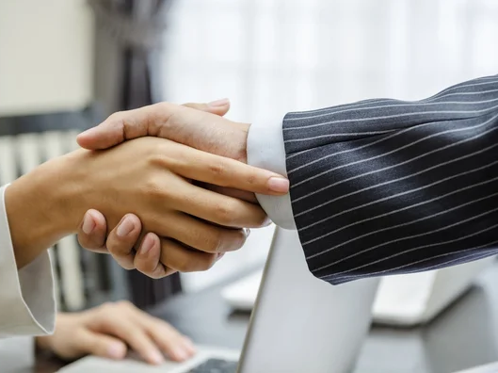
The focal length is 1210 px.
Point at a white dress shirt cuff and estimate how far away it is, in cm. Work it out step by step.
Location: (270, 161)
Opposite edges: (263, 124), (282, 227)
Size in the image = √((282 - 263)² + (227 - 124)²) = 105 px
True size ≈ 6.8 cm
Depth = focal length × true size / size in the image = 1210 × 6.8 / 105 = 78.4 cm
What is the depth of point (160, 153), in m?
0.841
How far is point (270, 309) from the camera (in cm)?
74.7
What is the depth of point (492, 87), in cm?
76.2
